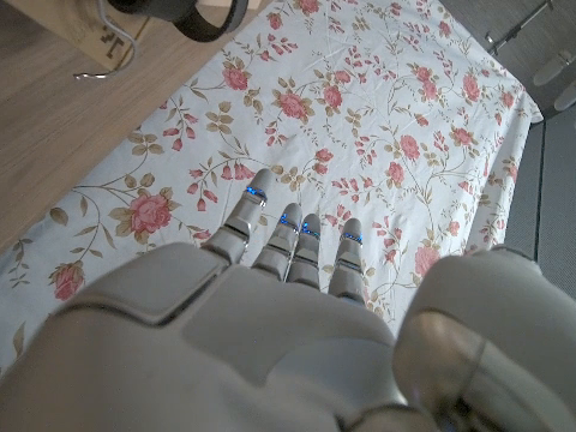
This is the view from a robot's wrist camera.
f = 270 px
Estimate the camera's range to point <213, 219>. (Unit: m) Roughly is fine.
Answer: Around 0.44 m.
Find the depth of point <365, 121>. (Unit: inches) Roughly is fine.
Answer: Around 24 in.
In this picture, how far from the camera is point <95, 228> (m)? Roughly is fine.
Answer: Around 0.38 m.
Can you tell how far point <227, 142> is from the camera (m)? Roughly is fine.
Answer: Around 0.48 m.
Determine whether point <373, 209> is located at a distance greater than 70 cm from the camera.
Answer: No.
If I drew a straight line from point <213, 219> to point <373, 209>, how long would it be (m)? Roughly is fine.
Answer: Around 0.33 m.
